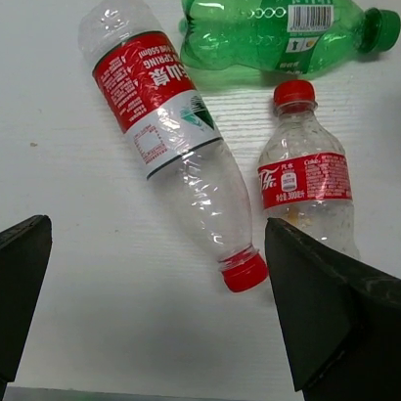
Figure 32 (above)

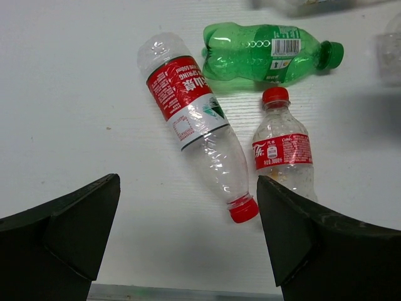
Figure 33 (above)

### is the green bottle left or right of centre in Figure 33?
Right

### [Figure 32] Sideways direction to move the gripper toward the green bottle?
Right

